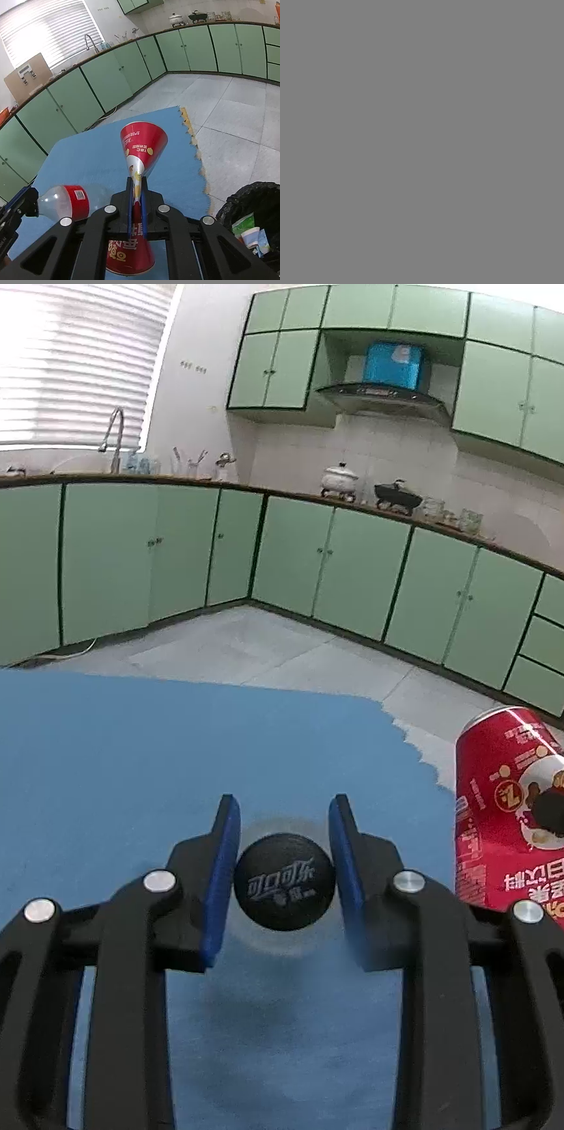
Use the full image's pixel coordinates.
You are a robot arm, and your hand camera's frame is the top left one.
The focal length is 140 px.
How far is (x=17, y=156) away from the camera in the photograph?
1.11m

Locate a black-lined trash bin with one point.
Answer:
[260, 221]

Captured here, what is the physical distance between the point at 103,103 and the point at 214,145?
133.7cm

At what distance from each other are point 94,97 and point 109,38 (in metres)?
1.24

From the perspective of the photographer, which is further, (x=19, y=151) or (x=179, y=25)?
(x=179, y=25)

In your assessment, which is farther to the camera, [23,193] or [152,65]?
[152,65]

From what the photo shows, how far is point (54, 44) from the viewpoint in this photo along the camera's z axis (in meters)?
1.43

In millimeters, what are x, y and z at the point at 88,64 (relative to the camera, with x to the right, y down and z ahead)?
(-577, -859, 1396)

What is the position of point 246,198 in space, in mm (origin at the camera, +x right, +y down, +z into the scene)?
(337, 178, 331)

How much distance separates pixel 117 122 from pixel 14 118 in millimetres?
1295

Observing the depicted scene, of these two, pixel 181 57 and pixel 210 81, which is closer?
pixel 210 81

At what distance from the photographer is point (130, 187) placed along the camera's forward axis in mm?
101

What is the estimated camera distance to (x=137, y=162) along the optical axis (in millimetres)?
114

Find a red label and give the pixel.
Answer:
[79, 204]

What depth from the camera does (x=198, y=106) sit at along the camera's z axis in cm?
127.6

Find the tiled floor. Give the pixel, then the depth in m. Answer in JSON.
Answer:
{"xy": [241, 129], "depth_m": 0.874}

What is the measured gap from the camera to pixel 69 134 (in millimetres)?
1510

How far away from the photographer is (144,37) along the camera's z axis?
5.796 feet

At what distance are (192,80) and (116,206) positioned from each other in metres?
2.07

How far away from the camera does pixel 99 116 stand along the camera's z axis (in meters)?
1.70

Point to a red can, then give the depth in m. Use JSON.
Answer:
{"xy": [143, 146], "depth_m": 0.123}
